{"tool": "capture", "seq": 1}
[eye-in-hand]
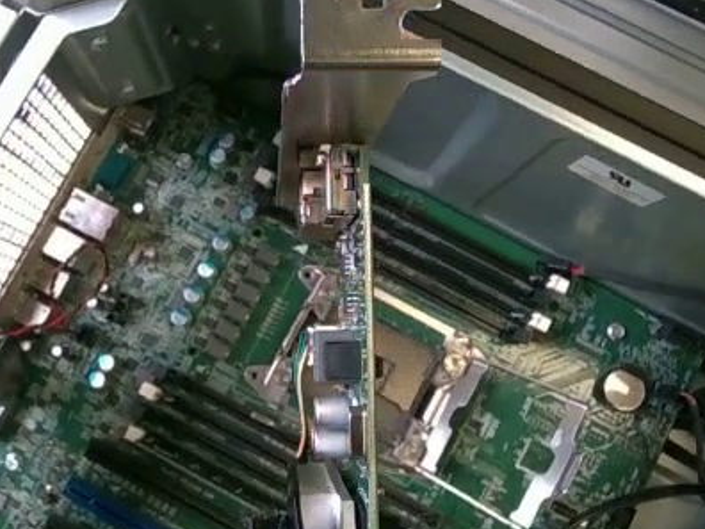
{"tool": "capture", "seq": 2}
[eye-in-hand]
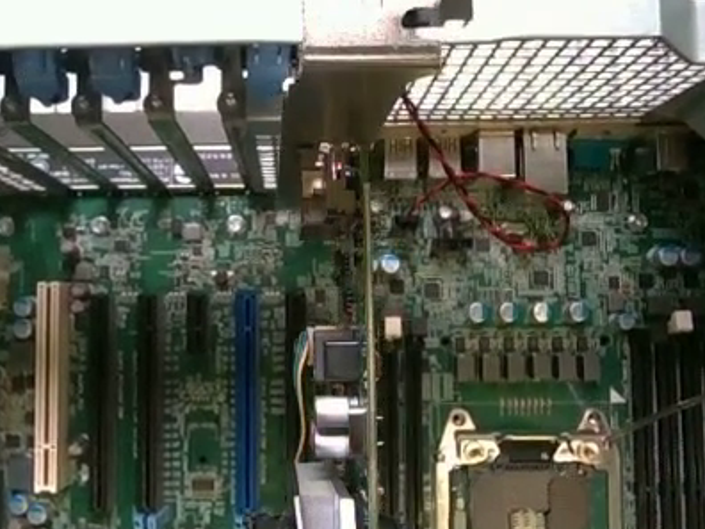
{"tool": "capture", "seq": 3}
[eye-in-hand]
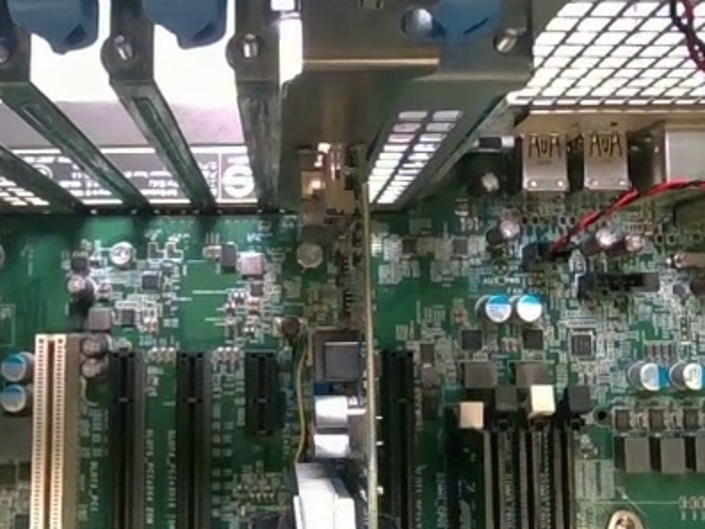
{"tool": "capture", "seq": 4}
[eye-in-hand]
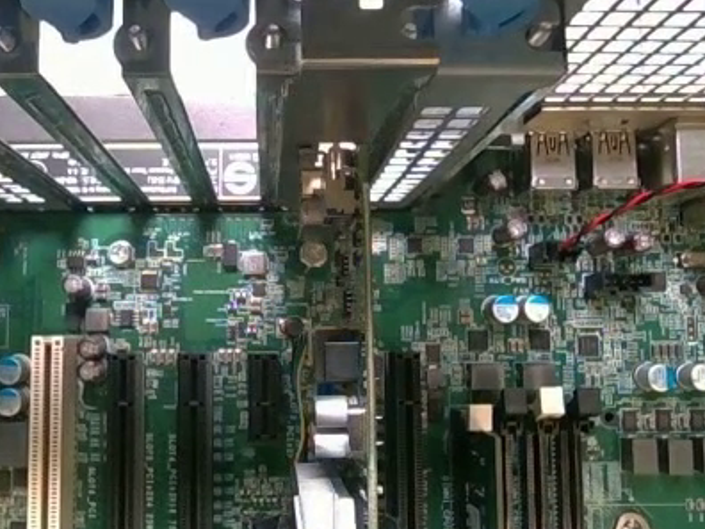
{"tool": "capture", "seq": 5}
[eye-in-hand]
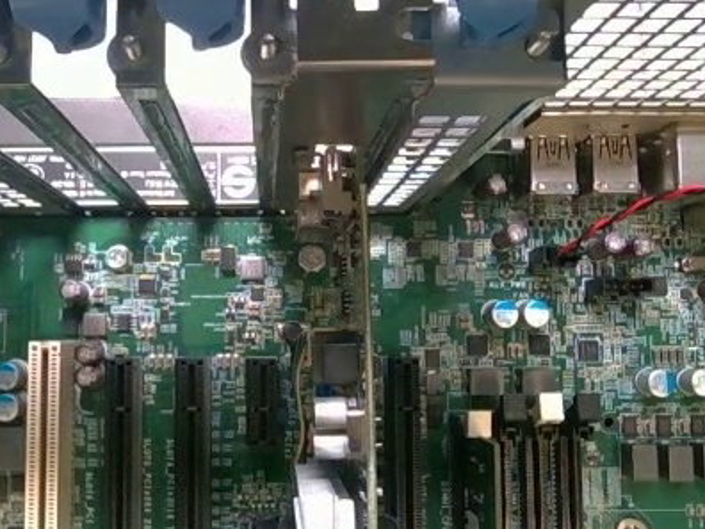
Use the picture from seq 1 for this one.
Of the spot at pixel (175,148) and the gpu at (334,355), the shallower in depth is the gpu at (334,355).
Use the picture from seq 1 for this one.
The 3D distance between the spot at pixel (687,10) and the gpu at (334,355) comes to 36.5 centimeters.
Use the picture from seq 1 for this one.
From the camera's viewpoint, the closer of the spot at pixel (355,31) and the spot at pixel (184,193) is the spot at pixel (355,31).
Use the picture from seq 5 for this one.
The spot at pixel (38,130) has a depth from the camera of 12.3 centimeters.
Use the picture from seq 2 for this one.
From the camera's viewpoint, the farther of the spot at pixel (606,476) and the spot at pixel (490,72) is the spot at pixel (606,476).
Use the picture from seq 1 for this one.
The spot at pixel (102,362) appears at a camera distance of 32.3 centimeters.
